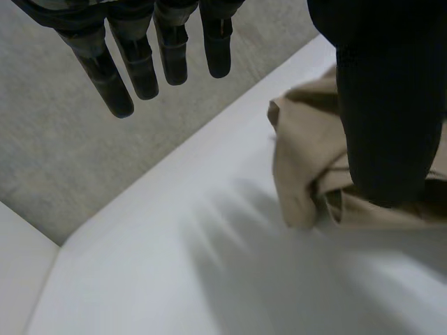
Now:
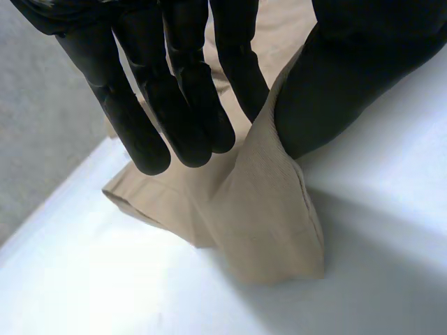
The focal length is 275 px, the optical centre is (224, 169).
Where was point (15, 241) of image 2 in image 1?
[92, 226]
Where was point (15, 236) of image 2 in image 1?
[93, 221]
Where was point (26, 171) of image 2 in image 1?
[116, 153]
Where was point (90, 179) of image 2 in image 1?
[180, 171]
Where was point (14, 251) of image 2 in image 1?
[91, 236]
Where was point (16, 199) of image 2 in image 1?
[100, 181]
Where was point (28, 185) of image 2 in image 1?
[115, 168]
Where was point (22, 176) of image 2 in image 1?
[111, 158]
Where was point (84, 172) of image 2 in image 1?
[172, 163]
